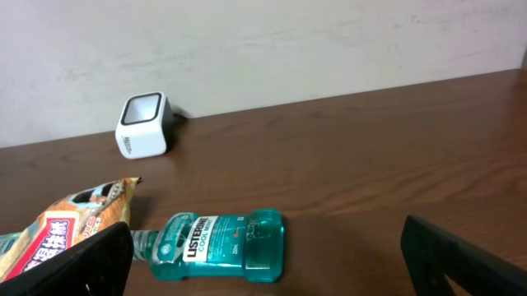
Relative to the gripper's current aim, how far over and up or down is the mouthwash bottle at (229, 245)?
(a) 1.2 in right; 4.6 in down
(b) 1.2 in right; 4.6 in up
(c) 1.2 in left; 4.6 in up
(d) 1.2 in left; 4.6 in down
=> d
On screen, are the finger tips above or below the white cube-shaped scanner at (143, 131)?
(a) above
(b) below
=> b
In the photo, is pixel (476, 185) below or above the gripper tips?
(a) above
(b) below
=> a
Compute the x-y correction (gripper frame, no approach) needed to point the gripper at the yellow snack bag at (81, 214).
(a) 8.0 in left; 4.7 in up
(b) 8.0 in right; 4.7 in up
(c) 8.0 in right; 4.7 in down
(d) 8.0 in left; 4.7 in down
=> d
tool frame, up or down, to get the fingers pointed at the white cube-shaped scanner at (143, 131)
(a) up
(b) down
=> b
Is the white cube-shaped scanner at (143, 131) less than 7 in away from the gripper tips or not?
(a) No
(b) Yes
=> a
